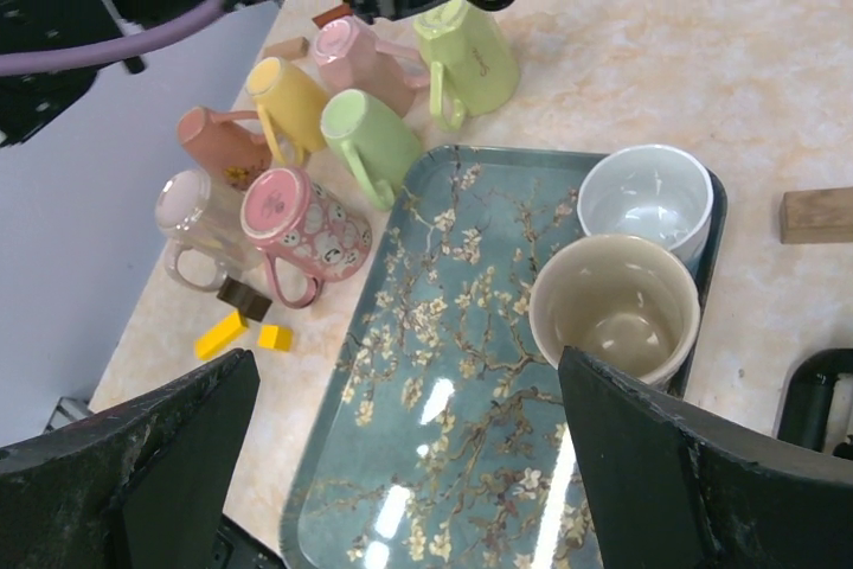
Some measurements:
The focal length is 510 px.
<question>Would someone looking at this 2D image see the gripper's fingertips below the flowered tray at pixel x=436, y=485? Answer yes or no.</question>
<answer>No.</answer>
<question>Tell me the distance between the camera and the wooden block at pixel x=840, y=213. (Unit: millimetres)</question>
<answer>354 mm, roughly.</answer>
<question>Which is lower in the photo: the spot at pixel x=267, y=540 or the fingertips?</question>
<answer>In the photo, the spot at pixel x=267, y=540 appears lower than the fingertips.</answer>
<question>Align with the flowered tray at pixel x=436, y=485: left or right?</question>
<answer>Right, no doubt.</answer>
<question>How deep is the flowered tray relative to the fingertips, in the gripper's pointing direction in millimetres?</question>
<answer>Roughly 76 mm.</answer>
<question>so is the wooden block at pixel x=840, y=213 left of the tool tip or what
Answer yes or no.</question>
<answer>no</answer>
